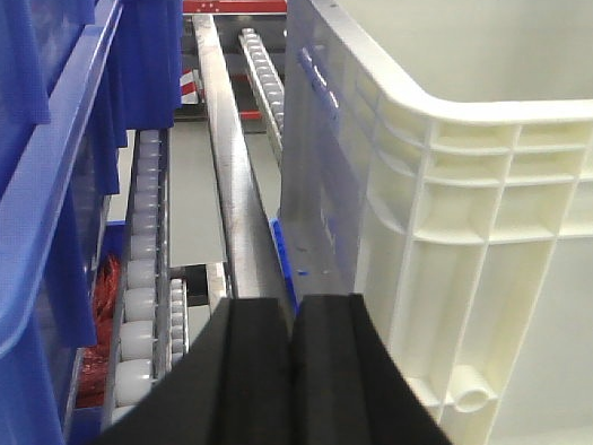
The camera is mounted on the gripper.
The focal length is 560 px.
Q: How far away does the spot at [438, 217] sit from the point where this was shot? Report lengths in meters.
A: 0.203
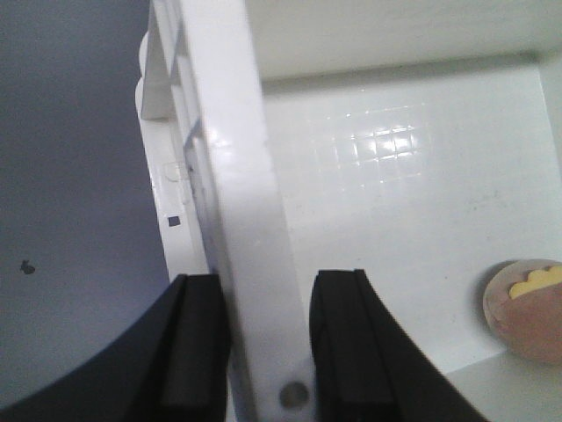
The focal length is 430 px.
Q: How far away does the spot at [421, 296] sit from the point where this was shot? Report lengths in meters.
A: 0.361
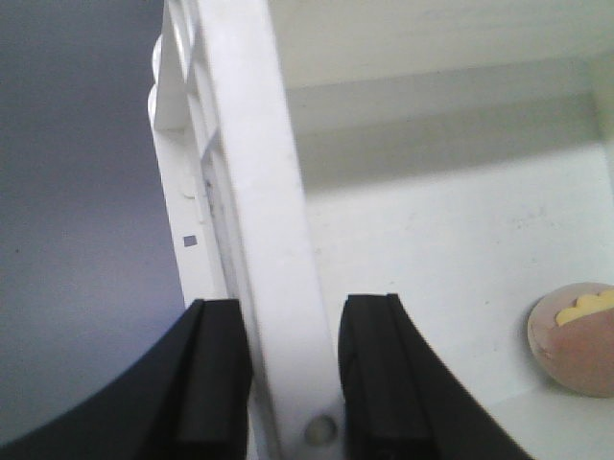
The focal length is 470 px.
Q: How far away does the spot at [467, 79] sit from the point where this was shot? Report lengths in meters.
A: 0.376
